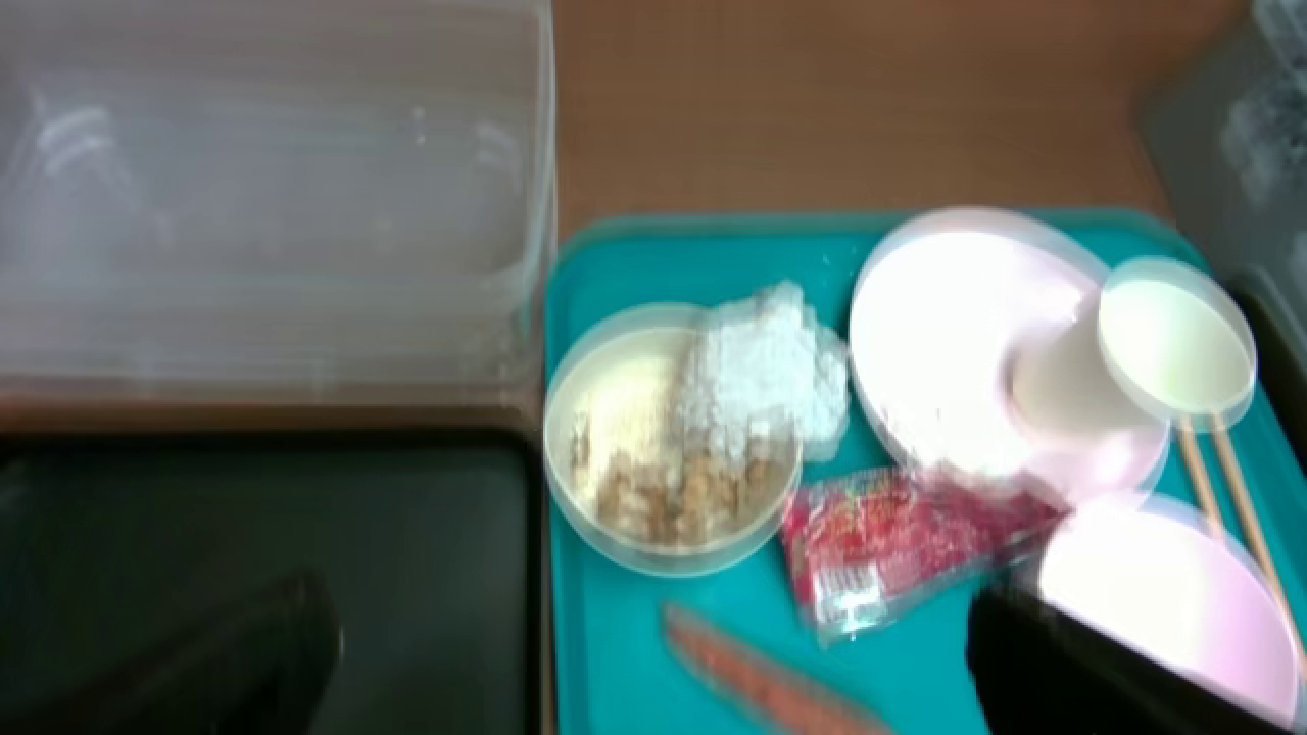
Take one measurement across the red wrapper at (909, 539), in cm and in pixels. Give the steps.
Actual span ≈ 13.6 cm
Endpoints: (791, 569), (1057, 502)
Apparent span = √((1057 − 791)² + (569 − 502)²) = 274 px
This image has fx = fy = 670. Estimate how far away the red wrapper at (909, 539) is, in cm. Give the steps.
Distance = focal length × actual span / apparent span = 670 × 13.6 / 274 = 33.3 cm
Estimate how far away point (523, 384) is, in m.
0.354
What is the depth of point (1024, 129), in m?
0.466
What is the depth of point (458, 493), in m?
0.327
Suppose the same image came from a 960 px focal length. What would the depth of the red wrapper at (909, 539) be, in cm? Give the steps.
Distance = focal length × actual span / apparent span = 960 × 13.6 / 274 = 47.6 cm
